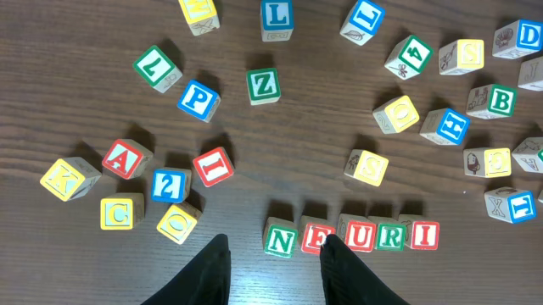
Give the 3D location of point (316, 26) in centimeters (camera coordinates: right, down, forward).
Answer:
(4.7, -13.9, 30.3)

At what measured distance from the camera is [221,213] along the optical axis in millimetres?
299

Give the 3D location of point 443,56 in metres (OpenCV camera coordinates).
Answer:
(0.192, -0.109, 0.309)

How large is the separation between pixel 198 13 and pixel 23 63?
18.8 centimetres

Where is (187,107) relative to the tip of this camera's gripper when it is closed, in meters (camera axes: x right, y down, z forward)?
(-0.081, -0.077, 0.168)

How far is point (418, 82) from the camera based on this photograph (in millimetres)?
315

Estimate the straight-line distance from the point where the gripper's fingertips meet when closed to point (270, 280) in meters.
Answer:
0.237

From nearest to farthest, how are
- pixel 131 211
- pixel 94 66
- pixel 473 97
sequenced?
1. pixel 131 211
2. pixel 94 66
3. pixel 473 97

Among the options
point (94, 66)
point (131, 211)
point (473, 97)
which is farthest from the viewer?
point (473, 97)

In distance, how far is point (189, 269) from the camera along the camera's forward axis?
0.068 m

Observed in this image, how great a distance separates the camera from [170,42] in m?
0.290

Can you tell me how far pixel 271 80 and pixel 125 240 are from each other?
0.745 feet

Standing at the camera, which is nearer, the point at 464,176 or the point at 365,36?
the point at 365,36

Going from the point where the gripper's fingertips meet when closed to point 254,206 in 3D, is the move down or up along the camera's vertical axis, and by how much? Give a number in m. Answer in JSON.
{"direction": "down", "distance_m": 0.025}

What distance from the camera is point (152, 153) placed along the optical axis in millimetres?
289

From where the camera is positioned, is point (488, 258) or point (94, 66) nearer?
point (94, 66)

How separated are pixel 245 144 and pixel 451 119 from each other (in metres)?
0.220

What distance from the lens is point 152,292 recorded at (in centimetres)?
29.5

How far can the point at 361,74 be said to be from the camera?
0.309m

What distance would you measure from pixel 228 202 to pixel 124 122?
13.9 centimetres

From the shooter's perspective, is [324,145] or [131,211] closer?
[131,211]

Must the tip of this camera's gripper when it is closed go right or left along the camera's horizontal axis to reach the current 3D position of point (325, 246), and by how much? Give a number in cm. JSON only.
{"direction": "right", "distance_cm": 1.8}

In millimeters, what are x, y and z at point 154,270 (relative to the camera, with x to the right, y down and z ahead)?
(-127, 127, 295)

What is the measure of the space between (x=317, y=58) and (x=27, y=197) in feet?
1.110

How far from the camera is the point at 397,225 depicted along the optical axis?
0.938 ft

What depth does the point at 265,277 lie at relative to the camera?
306 mm

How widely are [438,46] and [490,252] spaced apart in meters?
0.255
